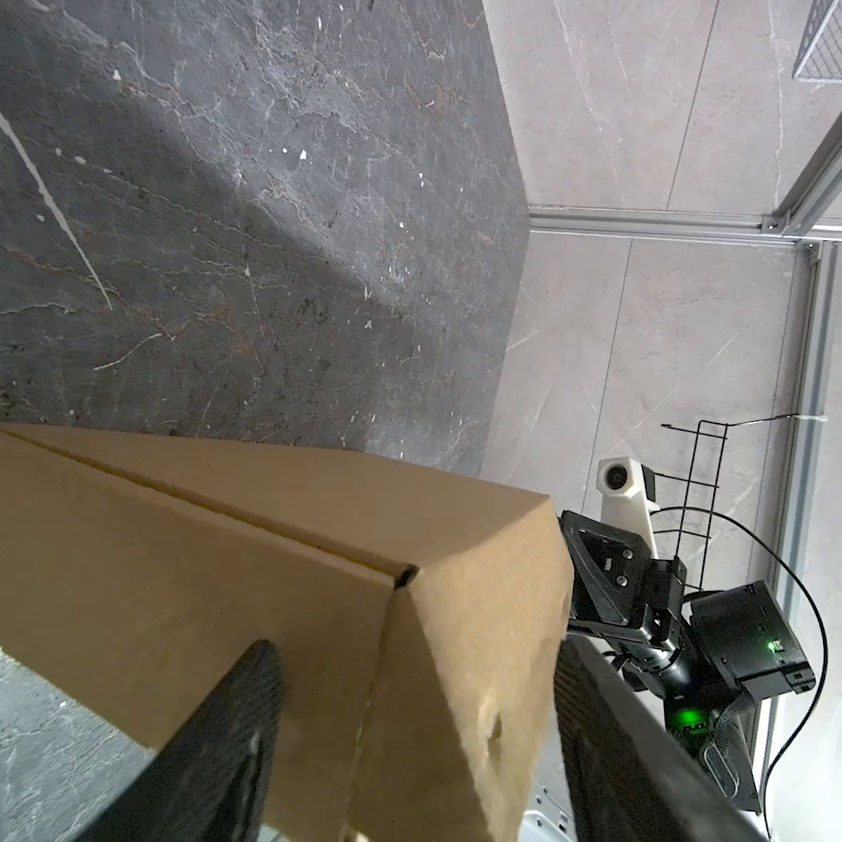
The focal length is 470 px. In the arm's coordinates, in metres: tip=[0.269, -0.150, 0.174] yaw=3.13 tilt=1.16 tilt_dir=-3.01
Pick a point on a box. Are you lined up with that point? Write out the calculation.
Box: at (156, 554)
Spot straight below the gripper: (417, 672)
Error right in the image ≈ -0.007 m
Error up in the image ≈ 0.013 m
Image right, in the arm's axes = (cos(yaw), sin(yaw)) = (cos(3.13), sin(3.13)) = (-1.000, 0.012)
Image up, in the arm's axes = (-sin(yaw), cos(yaw)) = (-0.012, -1.000)
Move = error right × image right + error up × image up = -0.007 × (-1.000, 0.012) + 0.013 × (-0.012, -1.000) = (0.007, -0.013) m
New position = tip + move = (0.269, -0.150) + (0.007, -0.013) = (0.276, -0.163) m
Distance to move = √(0.007² + (-0.013)²) = 0.015 m
Lined up (within 0.02 m)? 0.015 < 0.02, so yes
